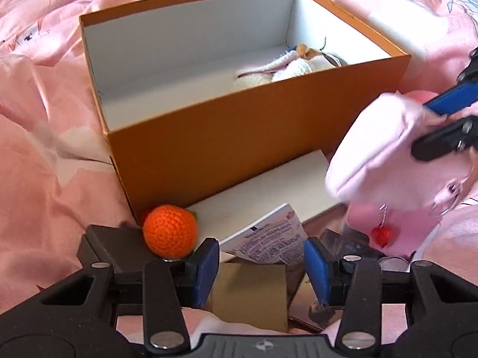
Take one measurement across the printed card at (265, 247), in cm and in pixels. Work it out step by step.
Actual size ≈ 5.0 cm
Opposite edges: (245, 260), (302, 225)
Size in the image = √((302 − 245)² + (260 − 225)²) = 67 px
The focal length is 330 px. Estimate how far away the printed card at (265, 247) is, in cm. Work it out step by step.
Distance from the camera = focal length × actual size ÷ size in the image = 330 × 5.0 ÷ 67 = 24.6 cm
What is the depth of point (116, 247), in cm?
21.7
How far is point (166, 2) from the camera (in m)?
0.343
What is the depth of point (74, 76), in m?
0.374
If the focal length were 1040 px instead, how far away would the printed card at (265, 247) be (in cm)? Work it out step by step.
Distance from the camera = focal length × actual size ÷ size in the image = 1040 × 5.0 ÷ 67 = 77.6 cm
